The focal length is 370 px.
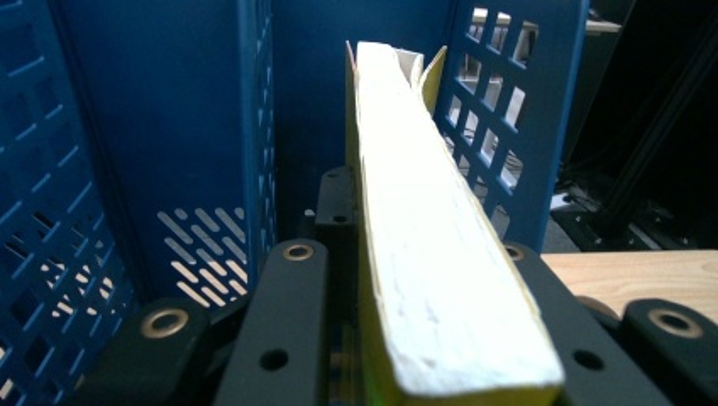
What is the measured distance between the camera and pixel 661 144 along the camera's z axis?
1231 millimetres

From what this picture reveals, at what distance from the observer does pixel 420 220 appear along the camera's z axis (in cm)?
7.5

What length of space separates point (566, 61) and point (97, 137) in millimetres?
189

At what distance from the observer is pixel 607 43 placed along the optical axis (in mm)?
1351

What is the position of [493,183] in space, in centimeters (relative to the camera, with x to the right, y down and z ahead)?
(4.6, -0.7, 12.6)

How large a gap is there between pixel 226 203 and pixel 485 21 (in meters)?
0.154

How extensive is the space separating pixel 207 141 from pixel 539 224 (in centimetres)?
15.1

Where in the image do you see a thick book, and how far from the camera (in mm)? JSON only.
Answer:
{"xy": [424, 254], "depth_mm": 68}

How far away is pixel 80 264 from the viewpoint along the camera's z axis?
156 mm

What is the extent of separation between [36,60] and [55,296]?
8.8 cm

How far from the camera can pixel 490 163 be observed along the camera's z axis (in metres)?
0.135

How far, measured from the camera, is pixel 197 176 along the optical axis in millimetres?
191

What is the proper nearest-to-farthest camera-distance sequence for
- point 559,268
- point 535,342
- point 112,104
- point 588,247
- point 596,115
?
1. point 535,342
2. point 112,104
3. point 559,268
4. point 588,247
5. point 596,115

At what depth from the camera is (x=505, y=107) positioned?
123mm

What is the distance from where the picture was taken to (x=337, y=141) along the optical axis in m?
0.193

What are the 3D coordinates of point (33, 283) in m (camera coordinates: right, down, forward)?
(-0.114, 0.028, 0.128)

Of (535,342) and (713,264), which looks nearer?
(535,342)

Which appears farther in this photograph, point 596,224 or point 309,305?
point 596,224
